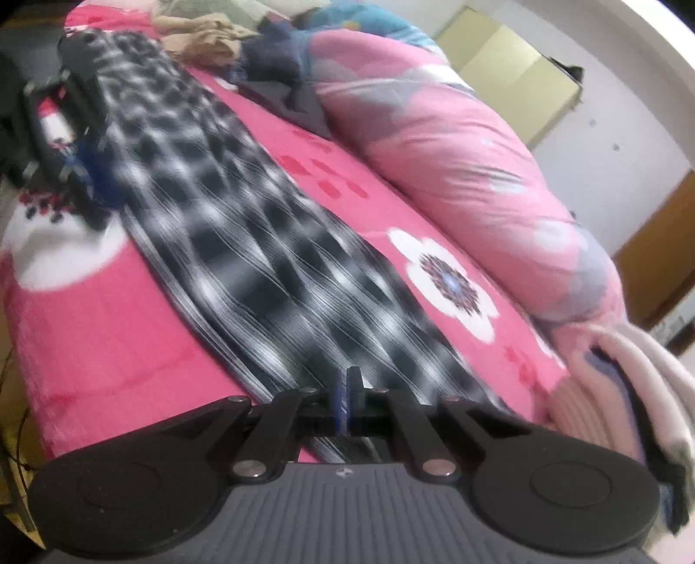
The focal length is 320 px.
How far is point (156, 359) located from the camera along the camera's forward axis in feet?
0.51

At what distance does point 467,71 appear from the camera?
1694 millimetres

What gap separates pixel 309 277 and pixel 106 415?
188mm

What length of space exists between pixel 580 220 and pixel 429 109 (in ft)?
6.55

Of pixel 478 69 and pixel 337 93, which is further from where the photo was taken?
pixel 478 69

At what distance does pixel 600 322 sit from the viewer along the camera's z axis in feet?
2.10

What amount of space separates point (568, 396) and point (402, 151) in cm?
56.1

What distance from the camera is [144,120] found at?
0.896 ft

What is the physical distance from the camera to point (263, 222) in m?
0.28

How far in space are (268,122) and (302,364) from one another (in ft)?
1.67

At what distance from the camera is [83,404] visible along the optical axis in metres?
0.12

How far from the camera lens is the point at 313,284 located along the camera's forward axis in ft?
0.88

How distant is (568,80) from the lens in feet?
4.55

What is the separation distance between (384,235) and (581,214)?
2.20 metres

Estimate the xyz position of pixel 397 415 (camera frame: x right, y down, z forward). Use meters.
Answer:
(0.014, 0.031, 0.081)

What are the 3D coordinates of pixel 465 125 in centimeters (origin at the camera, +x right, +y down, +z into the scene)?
(26.6, -37.7, 60.5)

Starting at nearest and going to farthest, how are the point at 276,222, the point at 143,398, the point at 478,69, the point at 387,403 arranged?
the point at 387,403, the point at 143,398, the point at 276,222, the point at 478,69

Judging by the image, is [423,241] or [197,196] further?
[423,241]

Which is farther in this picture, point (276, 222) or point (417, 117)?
point (417, 117)

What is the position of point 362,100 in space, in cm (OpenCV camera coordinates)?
(4.0, -43.6, 62.5)

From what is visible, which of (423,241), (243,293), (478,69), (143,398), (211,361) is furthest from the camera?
(478,69)

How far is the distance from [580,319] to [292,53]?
3.096ft

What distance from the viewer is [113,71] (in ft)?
0.95
